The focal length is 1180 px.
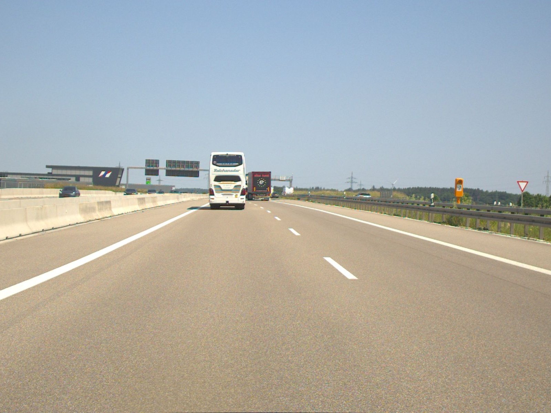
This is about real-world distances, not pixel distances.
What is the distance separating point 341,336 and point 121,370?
10.3 feet

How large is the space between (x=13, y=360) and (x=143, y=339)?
6.00 feet

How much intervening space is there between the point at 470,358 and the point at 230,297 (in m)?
6.03

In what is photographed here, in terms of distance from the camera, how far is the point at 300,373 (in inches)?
382

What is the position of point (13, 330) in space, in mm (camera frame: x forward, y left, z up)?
(12390, 2758, -1300)

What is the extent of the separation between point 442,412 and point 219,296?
863cm

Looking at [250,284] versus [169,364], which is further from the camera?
[250,284]

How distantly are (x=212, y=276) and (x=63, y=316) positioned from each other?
641 centimetres

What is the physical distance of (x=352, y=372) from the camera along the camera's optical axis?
9.84 metres

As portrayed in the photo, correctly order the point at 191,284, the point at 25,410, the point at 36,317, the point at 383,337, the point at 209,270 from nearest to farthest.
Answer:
1. the point at 25,410
2. the point at 383,337
3. the point at 36,317
4. the point at 191,284
5. the point at 209,270

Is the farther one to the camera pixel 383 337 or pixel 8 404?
pixel 383 337

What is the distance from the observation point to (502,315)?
14.4m

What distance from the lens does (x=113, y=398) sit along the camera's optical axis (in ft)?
28.1

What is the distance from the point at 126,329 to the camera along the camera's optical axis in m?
12.6

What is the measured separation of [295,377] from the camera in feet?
31.2

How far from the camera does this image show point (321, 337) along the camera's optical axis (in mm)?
12075

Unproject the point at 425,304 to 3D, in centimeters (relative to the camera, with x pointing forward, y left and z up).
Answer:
(1544, -195, -128)

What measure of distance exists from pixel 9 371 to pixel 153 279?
9.38 metres

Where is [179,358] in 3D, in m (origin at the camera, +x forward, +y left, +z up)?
(10.49, 0.85, -1.35)

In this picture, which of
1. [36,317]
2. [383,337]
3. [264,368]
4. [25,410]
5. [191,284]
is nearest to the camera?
[25,410]

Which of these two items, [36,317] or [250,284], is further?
[250,284]

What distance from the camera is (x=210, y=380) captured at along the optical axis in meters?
9.41

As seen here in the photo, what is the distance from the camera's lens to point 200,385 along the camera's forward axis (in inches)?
358
